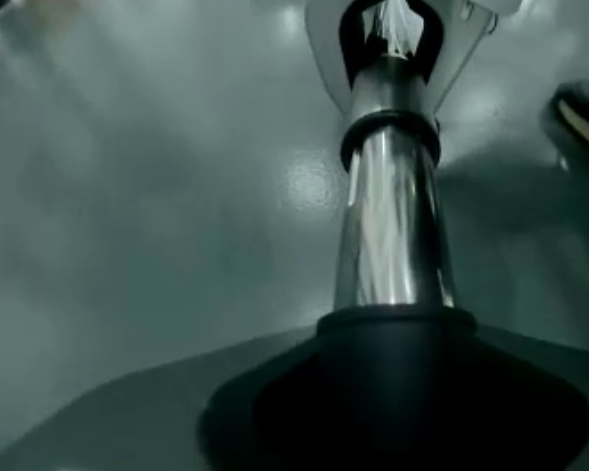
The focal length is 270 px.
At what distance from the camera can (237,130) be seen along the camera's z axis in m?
0.298

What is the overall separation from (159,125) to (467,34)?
346mm

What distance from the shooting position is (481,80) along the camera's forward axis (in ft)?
0.878

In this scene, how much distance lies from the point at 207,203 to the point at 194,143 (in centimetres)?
8.1

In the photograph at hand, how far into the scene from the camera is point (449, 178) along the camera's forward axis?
23.5 cm

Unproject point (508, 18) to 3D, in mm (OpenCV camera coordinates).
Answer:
(395, -442, 309)

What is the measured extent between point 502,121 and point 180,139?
39.5 cm

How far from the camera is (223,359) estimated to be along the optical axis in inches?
8.65

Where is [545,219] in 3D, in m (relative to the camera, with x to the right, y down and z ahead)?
(0.257, -0.007, 0.199)

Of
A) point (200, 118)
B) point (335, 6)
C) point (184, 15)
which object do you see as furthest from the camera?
point (184, 15)

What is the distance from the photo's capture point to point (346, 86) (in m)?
0.147

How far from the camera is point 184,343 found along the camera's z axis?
0.234m

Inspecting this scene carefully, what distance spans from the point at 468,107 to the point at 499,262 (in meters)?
0.202

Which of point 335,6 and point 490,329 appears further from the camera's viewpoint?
point 490,329

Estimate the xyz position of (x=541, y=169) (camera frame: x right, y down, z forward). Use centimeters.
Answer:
(28.0, -7.0, 21.4)

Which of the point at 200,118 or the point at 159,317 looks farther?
the point at 200,118

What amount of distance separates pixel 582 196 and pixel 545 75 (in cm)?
24.0

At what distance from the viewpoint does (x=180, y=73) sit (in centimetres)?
35.7

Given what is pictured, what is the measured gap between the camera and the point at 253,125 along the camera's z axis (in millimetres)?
297

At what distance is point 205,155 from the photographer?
294mm

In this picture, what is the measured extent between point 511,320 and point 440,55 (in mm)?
227

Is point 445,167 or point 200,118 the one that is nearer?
point 445,167

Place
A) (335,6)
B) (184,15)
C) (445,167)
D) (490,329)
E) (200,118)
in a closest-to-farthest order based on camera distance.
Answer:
(335,6), (490,329), (445,167), (200,118), (184,15)
